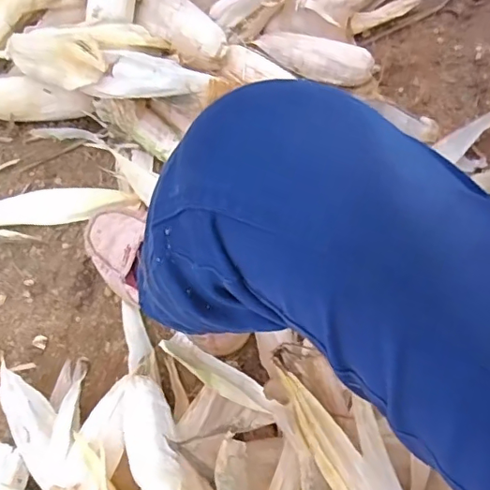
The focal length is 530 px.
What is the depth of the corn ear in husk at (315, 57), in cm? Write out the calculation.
Endpoints: (255, 43), (374, 72)
True size ~ 17.3 cm
Apparent size = sqrt((374 - 255)**2 + (72 - 43)**2) = 122 px
Distance from the camera = focal length * true size / apparent size = 530 * 17.3 / 122 = 75.2 cm
